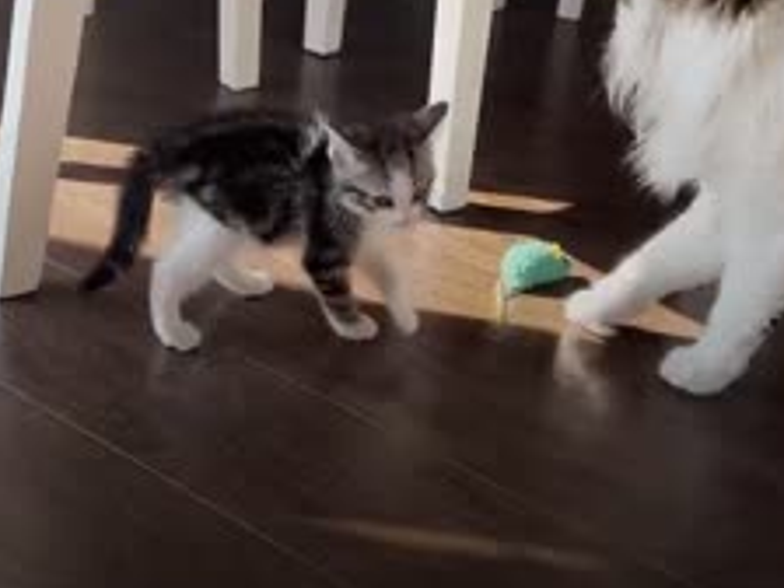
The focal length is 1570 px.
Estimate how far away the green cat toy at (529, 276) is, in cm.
154.0
